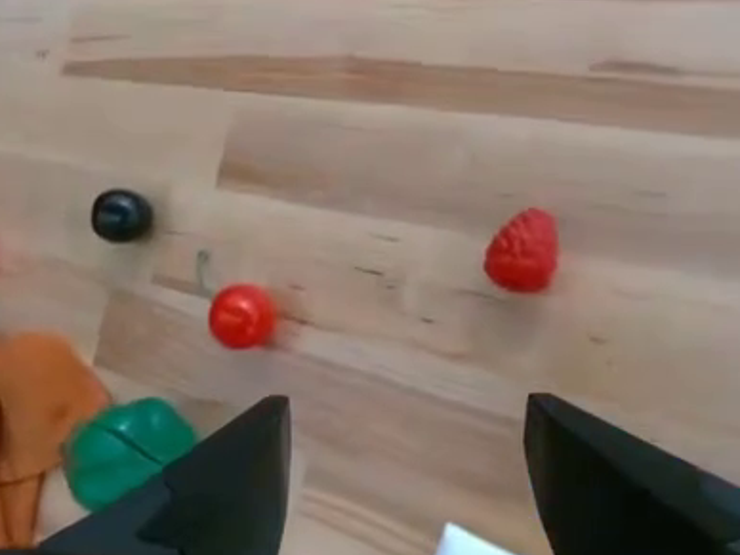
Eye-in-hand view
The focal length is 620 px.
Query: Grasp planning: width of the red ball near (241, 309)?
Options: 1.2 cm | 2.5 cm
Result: 2.5 cm
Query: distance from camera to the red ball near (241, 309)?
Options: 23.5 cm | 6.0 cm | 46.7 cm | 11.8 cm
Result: 23.5 cm
